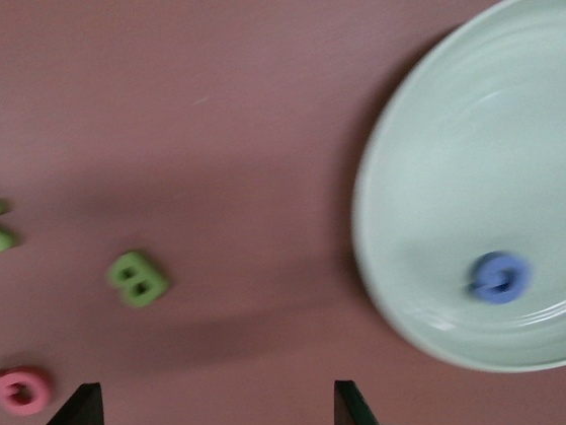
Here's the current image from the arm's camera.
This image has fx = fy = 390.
Is the small blue letter at x=499, y=276's width under 5.6 cm? Answer: yes
What's the length of the vector from the light green plate at x=464, y=184 to the small blue letter at x=499, y=276 (centimeters)? Answer: roughly 5.9 cm
How far off is the light green plate at x=464, y=184 from whoever took this picture (centimeters)? Answer: roughly 21.6 cm
